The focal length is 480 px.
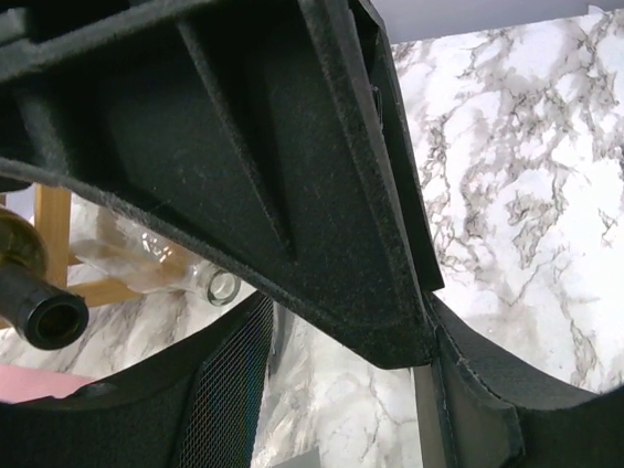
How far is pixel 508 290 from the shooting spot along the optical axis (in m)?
0.318

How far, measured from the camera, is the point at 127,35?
0.273ft

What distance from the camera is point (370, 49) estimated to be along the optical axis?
5.20 inches

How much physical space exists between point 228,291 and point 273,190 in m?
0.337

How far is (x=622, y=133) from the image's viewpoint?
0.364m

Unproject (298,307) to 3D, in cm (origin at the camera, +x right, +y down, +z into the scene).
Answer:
(-0.3, 1.6, 10.2)

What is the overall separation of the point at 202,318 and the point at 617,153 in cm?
36.7

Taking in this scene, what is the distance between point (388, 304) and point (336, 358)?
0.255 m

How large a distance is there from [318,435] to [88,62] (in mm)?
276

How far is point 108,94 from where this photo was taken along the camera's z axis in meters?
0.101

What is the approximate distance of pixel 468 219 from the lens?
1.221 ft

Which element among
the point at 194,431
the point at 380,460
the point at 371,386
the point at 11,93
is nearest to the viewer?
the point at 194,431

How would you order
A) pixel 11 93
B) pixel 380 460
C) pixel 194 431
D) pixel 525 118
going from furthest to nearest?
pixel 525 118 > pixel 380 460 > pixel 11 93 > pixel 194 431

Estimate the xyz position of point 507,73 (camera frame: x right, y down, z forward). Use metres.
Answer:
(0.199, -0.164, 0.469)

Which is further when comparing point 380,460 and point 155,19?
point 380,460

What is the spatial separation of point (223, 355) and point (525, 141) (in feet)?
1.254

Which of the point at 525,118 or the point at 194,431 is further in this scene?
the point at 525,118

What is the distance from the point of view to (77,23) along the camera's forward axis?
0.096 metres

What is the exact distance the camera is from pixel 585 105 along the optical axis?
39.8 cm

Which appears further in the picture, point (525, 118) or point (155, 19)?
point (525, 118)

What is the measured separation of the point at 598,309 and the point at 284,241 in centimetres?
26.7

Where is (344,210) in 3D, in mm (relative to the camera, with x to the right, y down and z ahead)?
(7, -5, 95)

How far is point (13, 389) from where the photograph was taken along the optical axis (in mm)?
457
